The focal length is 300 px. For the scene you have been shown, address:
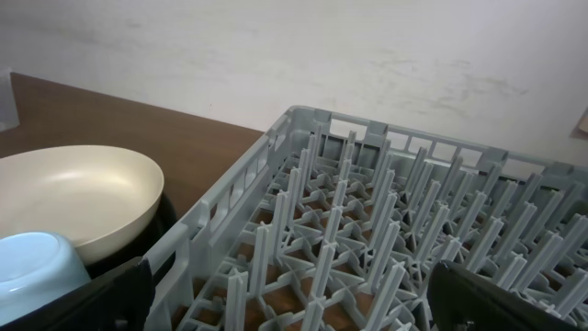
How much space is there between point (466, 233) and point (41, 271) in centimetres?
43.1

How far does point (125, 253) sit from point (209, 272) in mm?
105

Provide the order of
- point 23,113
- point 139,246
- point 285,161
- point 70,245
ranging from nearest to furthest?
point 70,245
point 139,246
point 285,161
point 23,113

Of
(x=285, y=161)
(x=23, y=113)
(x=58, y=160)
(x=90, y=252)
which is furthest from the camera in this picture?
(x=23, y=113)

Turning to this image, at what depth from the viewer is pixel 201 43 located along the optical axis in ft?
2.02

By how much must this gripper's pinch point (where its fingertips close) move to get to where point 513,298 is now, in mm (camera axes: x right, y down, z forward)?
(51, -4, -28)

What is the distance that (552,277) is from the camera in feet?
1.16

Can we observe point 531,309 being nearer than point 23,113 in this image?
Yes

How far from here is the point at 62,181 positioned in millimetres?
374

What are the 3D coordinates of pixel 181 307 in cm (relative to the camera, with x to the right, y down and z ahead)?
(-9.0, 11.7, 24.3)

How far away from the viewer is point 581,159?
522 mm

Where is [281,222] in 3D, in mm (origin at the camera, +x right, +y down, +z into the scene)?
(-11, 68, 348)

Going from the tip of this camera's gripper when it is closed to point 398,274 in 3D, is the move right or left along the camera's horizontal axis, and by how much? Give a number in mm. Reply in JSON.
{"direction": "right", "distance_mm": 81}

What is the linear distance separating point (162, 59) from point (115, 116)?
15.9 centimetres

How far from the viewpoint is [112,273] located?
0.08 m

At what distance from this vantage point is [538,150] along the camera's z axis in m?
0.53

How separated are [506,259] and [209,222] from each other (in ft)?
1.13

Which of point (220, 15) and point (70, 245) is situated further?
point (220, 15)

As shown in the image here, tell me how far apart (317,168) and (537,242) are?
1.072ft

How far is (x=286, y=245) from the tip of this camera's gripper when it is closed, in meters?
0.24

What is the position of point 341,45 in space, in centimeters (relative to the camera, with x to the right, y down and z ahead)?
(9.2, -21.9, 54.6)

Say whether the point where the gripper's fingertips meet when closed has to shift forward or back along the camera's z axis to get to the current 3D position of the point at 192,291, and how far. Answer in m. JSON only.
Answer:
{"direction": "forward", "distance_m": 0.149}

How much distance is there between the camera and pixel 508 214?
442 mm

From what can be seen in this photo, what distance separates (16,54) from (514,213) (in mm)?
1125

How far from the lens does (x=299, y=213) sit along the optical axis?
396mm

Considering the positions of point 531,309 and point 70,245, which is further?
point 70,245

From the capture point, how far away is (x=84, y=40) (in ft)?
2.25
